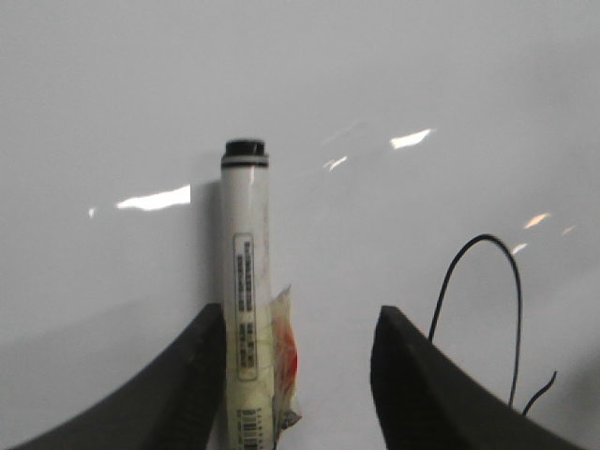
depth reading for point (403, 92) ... 18.6 cm.
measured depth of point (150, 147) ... 14.5 cm.
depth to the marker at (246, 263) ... 13.4 cm.
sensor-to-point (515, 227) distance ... 21.7 cm.
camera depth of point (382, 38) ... 18.2 cm.
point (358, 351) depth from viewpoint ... 17.7 cm.
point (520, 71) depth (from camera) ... 21.9 cm.
